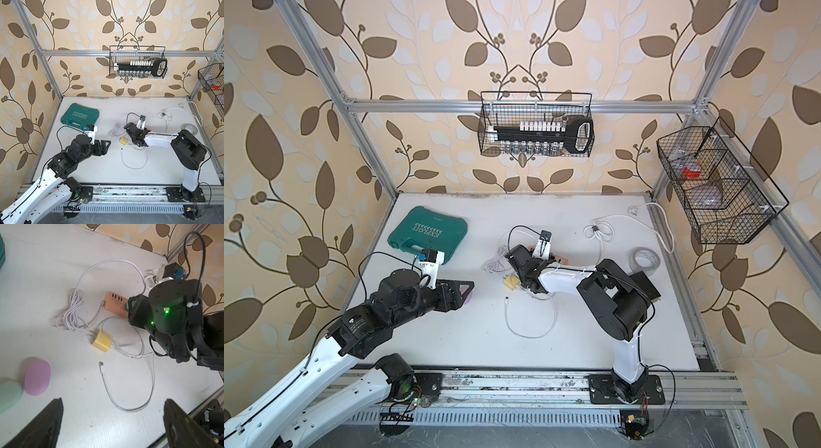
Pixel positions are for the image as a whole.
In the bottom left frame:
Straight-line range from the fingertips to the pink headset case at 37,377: 19.8 centimetres.
